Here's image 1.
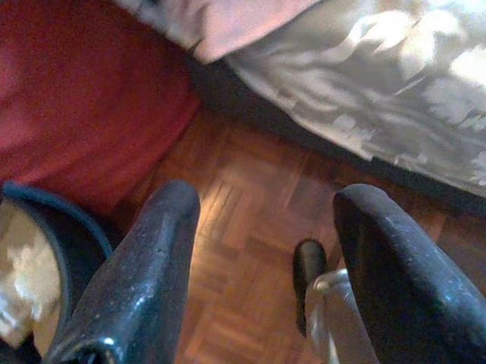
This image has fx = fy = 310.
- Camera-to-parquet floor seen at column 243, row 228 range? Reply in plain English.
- The range from the camera to the parquet floor seen at column 243, row 228 is 66 cm.
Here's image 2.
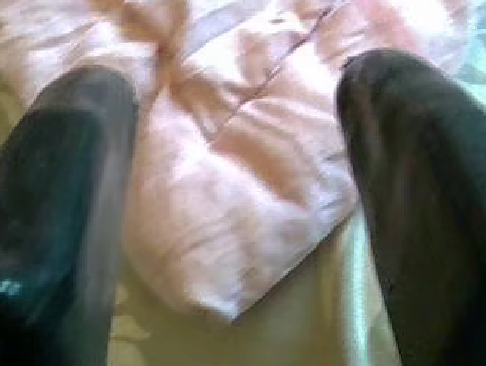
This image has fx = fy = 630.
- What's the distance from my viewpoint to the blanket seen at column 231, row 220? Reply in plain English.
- The blanket seen at column 231, row 220 appears at a camera distance of 17 cm.
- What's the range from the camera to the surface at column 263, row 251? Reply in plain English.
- The distance between the lens and the surface at column 263, row 251 is 17 cm.
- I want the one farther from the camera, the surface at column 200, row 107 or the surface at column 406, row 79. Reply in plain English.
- Of the surface at column 200, row 107 and the surface at column 406, row 79, the more distant from the viewpoint is the surface at column 200, row 107.
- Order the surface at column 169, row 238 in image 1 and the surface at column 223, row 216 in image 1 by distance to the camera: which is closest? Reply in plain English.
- Comparing how far the surface at column 169, row 238 in image 1 and the surface at column 223, row 216 in image 1 are from the camera, the nearer is the surface at column 169, row 238 in image 1.
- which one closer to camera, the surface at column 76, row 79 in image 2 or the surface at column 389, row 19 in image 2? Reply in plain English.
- Between the surface at column 76, row 79 in image 2 and the surface at column 389, row 19 in image 2, the one closer to the camera is the surface at column 76, row 79 in image 2.
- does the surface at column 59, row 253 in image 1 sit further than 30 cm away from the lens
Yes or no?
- Yes.
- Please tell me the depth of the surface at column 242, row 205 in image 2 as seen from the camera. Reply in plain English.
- The distance from the camera to the surface at column 242, row 205 in image 2 comes out to 17 cm.
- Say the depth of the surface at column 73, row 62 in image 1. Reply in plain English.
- The camera sees the surface at column 73, row 62 in image 1 at a depth of 36 cm.
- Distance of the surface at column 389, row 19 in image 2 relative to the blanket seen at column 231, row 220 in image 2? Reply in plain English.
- In the real scene, the blanket seen at column 231, row 220 in image 2 and the surface at column 389, row 19 in image 2 are separated by 8 cm, point to point.
